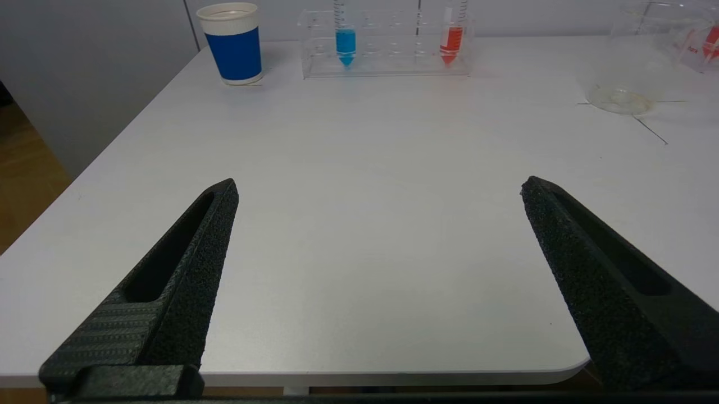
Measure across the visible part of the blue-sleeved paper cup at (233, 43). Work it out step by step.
Physical size ≈ 6.3 cm
Endpoints: (209, 46), (258, 41)
Size in the image = √((258 − 209)² + (46 − 41)²) = 49 px
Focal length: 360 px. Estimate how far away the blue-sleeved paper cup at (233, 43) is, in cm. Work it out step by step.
Distance = focal length × physical size / size in the image = 360 × 6.3 / 49 = 46.3 cm
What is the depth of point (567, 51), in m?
0.585
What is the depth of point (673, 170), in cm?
33.9
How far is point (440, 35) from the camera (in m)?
0.560
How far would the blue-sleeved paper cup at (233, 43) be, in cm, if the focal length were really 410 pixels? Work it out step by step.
Distance = focal length × physical size / size in the image = 410 × 6.3 / 49 = 52.7 cm
